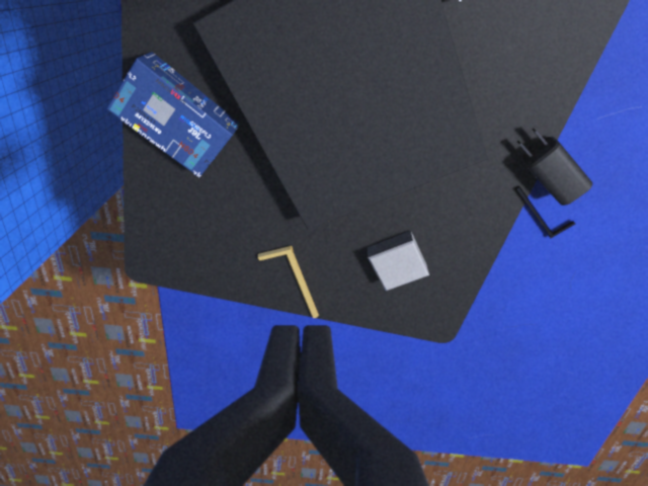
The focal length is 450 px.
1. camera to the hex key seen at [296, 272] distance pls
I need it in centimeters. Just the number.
40.6
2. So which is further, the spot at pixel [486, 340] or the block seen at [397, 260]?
spot at pixel [486, 340]
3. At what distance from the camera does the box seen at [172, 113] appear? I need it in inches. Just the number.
12.3
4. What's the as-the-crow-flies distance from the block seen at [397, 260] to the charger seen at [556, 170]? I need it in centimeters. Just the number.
13.7
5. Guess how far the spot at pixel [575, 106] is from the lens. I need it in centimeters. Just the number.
32.7
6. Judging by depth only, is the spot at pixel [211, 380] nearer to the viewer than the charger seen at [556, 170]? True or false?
false
